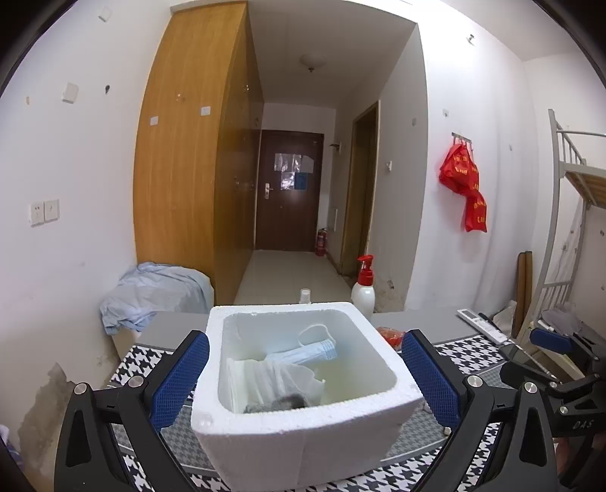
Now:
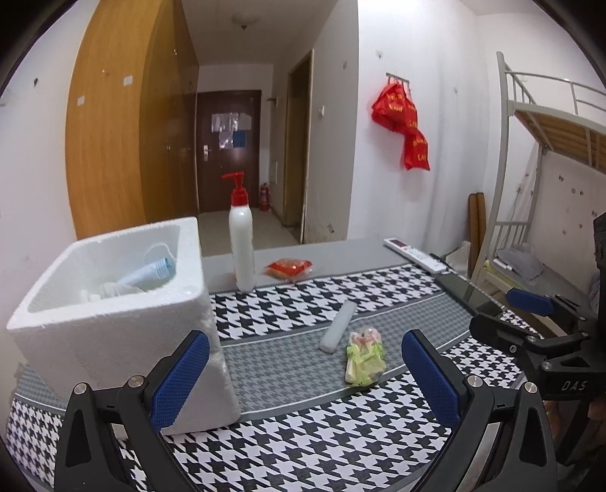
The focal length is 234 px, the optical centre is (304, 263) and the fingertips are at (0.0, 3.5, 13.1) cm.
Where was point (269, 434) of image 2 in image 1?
[395, 476]
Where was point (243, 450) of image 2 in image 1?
[377, 489]
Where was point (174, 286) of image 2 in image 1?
[400, 391]
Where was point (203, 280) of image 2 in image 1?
[415, 381]
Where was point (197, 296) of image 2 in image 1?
[417, 398]
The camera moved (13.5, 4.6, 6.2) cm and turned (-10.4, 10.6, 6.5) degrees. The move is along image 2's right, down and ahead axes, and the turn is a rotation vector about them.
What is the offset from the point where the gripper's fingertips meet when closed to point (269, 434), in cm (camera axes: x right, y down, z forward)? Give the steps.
Same point in image 1: (395, 476)
Lens distortion: too large to triangulate
Estimated depth ~ 18.1 cm
Right of the camera ~ -3.5 cm
Down from the camera ~ 16.7 cm
From the fingertips = (right, down, depth) - fingertips = (-3.5, 16.7, 18.1) - (0.0, 3.5, 13.1) = (-3.5, 13.2, 5.0) cm
Would the fingertips close on that exact spot? no
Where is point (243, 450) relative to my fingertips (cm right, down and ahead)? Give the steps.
Same point in image 1: (377, 489)
Lens distortion: too large to triangulate
Estimated depth ~ 16.2 cm
Right of the camera ~ -5.8 cm
Down from the camera ~ 17.6 cm
From the fingertips = (right, down, depth) - fingertips = (-5.8, 17.6, 16.2) - (0.0, 3.5, 13.1) = (-5.8, 14.1, 3.1) cm
Would the fingertips close on that exact spot? no
